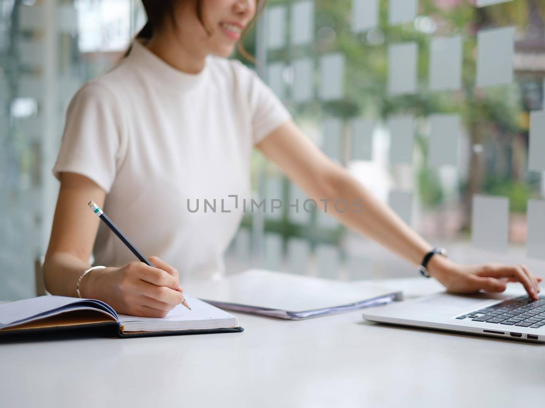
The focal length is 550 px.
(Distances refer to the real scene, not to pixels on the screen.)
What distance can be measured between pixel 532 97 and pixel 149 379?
1183mm

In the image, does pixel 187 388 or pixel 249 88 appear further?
pixel 249 88

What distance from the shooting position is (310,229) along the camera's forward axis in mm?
2334

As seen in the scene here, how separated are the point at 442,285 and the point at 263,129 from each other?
566 mm

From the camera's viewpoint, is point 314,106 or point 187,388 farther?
point 314,106

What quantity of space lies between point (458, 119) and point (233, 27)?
585mm

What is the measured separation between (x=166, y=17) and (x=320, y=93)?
893 millimetres

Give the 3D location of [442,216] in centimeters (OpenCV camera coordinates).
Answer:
(175, 13, 569)

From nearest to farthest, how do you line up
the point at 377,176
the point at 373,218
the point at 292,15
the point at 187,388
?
the point at 187,388 → the point at 373,218 → the point at 292,15 → the point at 377,176

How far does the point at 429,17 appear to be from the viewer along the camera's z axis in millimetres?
5227

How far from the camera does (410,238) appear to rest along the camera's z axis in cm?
107

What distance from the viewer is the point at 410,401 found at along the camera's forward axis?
479mm

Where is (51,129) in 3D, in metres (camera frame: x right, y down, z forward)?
(-0.87, -0.29, 2.17)

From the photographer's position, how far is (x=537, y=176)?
1.44 m

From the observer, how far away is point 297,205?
87.4 inches

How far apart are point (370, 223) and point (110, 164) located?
21.0 inches

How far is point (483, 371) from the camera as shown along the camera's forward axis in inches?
22.2

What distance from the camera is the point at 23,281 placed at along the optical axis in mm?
2166

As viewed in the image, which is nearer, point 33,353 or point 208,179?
point 33,353

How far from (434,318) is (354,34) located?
15.7 ft

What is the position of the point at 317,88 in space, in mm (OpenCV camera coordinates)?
(169, -435, 2064)

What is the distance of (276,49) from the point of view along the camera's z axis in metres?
2.21

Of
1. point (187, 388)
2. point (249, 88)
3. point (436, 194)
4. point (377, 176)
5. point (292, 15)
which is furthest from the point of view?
point (436, 194)
